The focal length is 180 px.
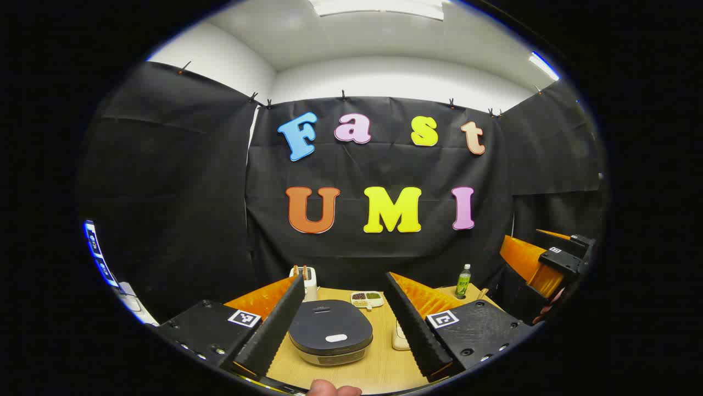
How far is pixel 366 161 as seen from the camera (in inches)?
37.88

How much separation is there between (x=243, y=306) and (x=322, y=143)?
1.025 meters

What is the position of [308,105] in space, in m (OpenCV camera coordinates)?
(-0.288, -0.729, 1.004)

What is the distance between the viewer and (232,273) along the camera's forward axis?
0.765m

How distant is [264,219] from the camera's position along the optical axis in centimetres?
95.7

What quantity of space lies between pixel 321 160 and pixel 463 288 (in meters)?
1.057

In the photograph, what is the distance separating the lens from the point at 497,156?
0.805m

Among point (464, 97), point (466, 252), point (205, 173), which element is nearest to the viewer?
point (205, 173)

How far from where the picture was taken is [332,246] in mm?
939

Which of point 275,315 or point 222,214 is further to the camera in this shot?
point 222,214

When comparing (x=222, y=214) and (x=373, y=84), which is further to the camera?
(x=373, y=84)

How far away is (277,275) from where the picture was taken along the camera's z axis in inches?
37.37

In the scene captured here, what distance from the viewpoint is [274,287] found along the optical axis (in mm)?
105

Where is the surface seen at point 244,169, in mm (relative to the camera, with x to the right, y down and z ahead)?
(-670, -224, 938)

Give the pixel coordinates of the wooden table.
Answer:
(379, 368)

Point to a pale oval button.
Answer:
[336,337]

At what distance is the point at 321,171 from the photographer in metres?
0.979

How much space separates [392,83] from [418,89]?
9.97 inches

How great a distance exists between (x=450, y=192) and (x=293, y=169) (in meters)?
0.943
